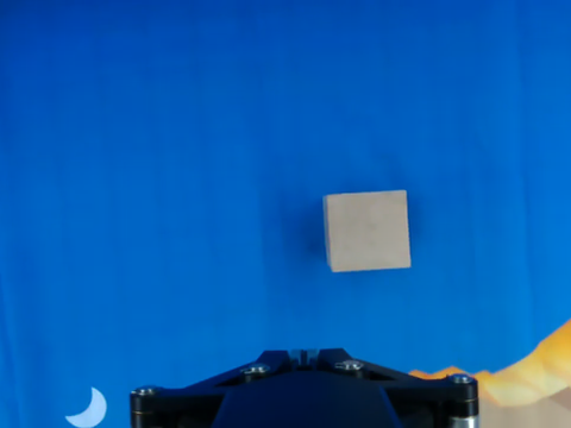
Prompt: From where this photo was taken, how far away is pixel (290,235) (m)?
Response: around 0.461 m

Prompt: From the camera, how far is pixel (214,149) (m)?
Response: around 0.463 m

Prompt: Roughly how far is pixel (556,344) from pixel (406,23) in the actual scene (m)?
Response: around 0.304 m

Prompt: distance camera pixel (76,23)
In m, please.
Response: around 0.464 m

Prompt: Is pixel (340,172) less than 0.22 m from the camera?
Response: no

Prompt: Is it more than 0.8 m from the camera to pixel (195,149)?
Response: no

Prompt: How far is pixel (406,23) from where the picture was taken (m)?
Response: around 0.457 m

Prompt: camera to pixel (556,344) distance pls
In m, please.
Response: around 0.455 m

